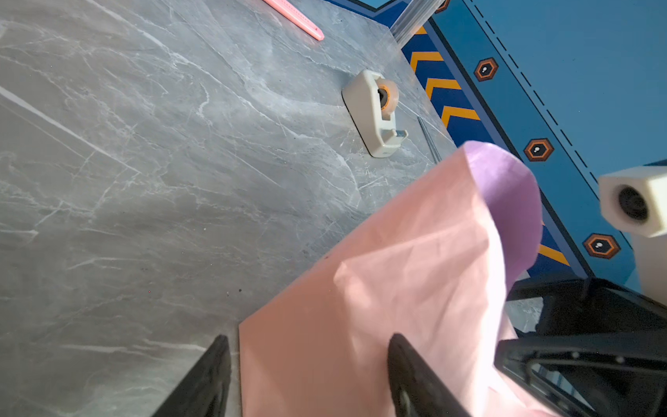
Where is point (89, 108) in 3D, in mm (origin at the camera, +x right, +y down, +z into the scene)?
(-193, -74, 190)

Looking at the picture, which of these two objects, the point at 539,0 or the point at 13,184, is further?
the point at 539,0

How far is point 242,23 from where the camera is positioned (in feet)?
1.106

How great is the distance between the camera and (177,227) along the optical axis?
199 mm

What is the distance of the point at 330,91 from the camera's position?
15.75 inches

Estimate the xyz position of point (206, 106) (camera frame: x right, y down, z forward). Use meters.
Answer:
(-0.130, -0.098, 0.257)

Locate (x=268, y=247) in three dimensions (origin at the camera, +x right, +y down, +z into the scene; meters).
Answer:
(-0.061, 0.033, 0.241)

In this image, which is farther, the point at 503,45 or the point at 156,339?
the point at 503,45

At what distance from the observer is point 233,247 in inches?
8.69

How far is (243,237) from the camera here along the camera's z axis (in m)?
0.229

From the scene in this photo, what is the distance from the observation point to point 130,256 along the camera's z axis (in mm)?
174

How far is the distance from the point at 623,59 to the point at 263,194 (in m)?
0.643

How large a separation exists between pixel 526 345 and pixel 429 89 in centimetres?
66.7

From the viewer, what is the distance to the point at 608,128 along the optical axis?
1.668 ft

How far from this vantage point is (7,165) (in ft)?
0.493

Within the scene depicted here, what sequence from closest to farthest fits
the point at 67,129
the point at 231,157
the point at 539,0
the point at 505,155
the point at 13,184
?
the point at 505,155 < the point at 13,184 < the point at 67,129 < the point at 231,157 < the point at 539,0

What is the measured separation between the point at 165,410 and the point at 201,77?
287mm

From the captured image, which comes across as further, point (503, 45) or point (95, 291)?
point (503, 45)

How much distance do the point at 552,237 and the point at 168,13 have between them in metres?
0.746

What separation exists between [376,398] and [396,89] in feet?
1.218

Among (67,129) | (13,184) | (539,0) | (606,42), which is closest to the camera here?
(13,184)

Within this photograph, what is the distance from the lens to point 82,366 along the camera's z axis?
0.142m

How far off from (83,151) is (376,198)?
308mm
